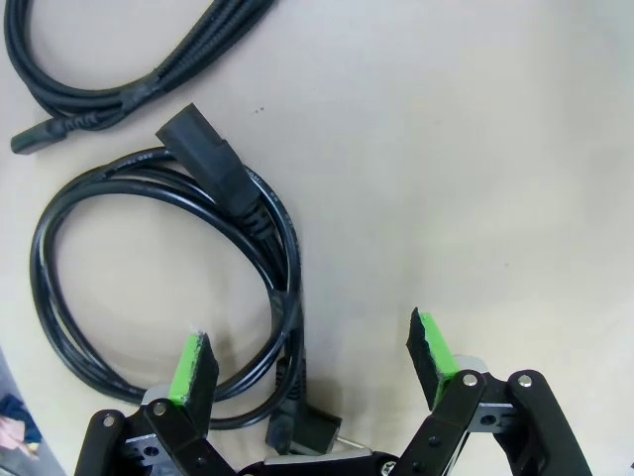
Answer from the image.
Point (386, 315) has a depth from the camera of 0.171 m.
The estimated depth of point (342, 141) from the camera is 0.148 m.
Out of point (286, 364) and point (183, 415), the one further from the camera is point (286, 364).
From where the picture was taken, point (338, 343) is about 0.177 m away.
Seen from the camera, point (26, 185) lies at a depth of 0.156 m.
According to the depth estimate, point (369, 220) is 0.158 m from the camera.
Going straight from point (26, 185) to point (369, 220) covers 0.192 m.
